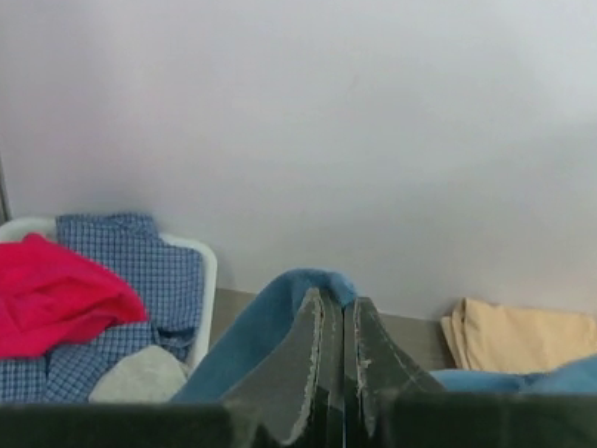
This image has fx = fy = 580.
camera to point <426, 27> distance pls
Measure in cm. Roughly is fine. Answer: Somewhere near 57 cm.
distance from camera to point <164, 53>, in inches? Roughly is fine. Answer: The camera is 24 in from point <164, 53>.
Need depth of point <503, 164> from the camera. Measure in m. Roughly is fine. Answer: Approximately 0.68 m.
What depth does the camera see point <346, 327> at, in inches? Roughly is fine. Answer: Its depth is about 4 in.
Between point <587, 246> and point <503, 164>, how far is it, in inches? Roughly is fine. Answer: Estimated: 8 in.
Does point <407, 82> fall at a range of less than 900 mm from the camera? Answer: yes
